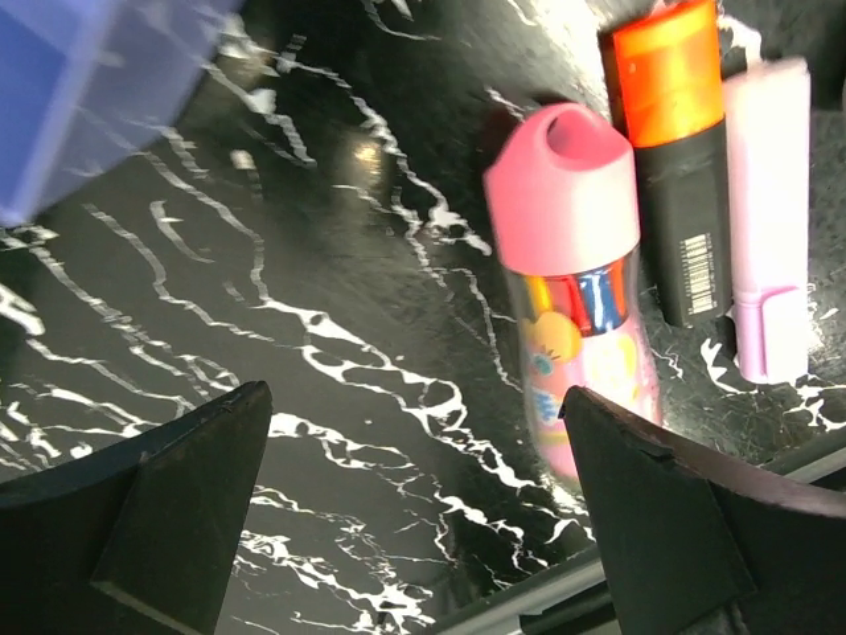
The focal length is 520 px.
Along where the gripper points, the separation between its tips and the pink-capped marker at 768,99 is 6 centimeters.
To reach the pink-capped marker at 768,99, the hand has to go right.
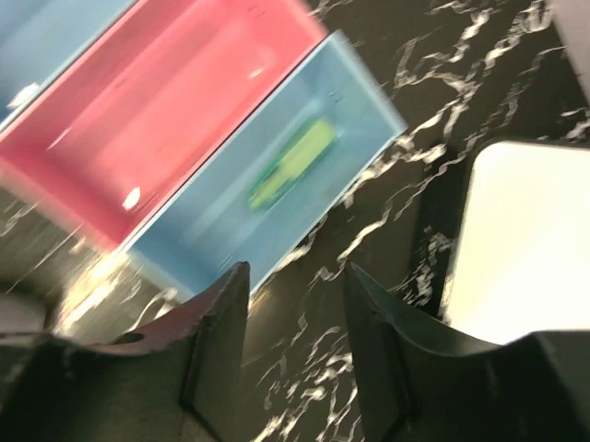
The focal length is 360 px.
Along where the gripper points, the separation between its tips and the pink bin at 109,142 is 12 centimeters.
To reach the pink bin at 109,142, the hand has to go left.
